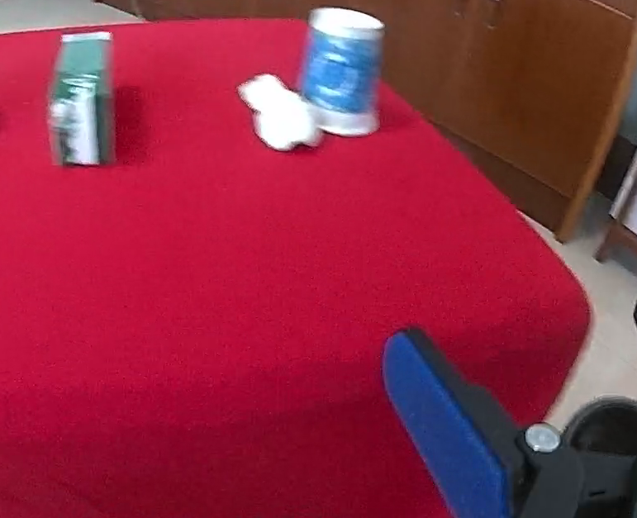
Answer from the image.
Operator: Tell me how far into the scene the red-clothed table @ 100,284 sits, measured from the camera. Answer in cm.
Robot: 23.3 cm
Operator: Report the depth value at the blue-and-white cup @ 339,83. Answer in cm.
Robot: 36.8 cm
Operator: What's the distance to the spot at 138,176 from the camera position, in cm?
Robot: 30.6 cm
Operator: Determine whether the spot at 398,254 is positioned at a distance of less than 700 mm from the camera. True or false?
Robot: True
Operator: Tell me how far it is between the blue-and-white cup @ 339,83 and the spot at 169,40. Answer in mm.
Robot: 260 mm
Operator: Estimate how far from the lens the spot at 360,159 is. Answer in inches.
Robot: 14.5 in
